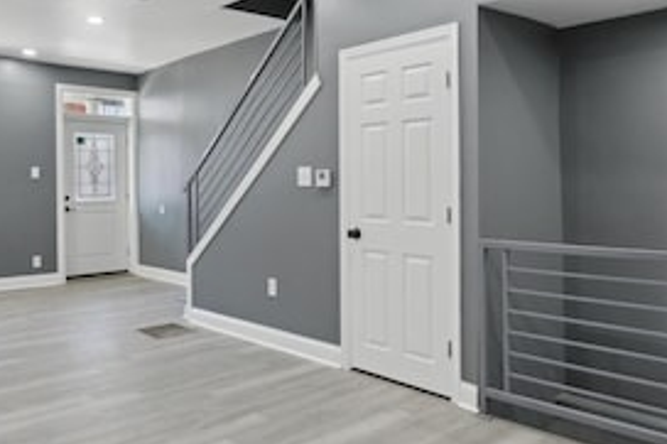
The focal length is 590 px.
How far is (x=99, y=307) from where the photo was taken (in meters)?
6.07

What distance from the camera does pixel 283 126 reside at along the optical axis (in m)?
4.46

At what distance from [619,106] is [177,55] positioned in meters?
5.24

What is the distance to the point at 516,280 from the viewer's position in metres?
3.84

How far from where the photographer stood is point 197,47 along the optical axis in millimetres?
6863

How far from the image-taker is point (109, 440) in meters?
2.93

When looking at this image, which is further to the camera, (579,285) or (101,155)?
(101,155)

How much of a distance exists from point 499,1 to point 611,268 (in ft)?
6.09

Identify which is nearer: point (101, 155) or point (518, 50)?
point (518, 50)

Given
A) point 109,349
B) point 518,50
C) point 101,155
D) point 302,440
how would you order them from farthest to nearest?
point 101,155, point 109,349, point 518,50, point 302,440

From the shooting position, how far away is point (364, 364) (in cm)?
401

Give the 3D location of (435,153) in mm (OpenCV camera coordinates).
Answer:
(590, -419, 3536)

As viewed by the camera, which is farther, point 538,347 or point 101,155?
point 101,155

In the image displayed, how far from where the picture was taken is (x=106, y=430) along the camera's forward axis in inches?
120

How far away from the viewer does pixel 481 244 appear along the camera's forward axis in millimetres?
3331

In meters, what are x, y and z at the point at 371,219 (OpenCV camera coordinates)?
(0.24, -0.03, 3.90)

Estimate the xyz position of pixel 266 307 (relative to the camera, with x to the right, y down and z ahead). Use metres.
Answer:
(-0.55, 0.66, 4.74)

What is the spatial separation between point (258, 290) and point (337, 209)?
1107 mm

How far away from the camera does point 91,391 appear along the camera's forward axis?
361 cm

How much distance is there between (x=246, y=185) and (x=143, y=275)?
388cm

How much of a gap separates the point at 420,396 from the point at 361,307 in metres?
0.68

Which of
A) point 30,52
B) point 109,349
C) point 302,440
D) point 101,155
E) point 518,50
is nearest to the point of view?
point 302,440

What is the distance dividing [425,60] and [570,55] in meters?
1.06
